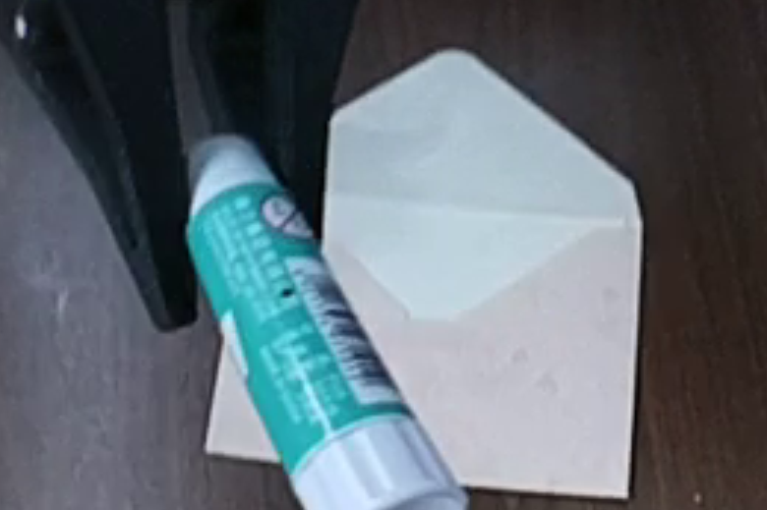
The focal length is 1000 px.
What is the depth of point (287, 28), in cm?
16.1
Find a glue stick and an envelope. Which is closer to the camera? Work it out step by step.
Glue stick: at (382, 496), depth ≈ 11.1 cm
Envelope: at (479, 231), depth ≈ 40.0 cm
Compare the depths: 11.1 < 40.0
Closer to the camera: glue stick
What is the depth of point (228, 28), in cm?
17.5
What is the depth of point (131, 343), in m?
0.376
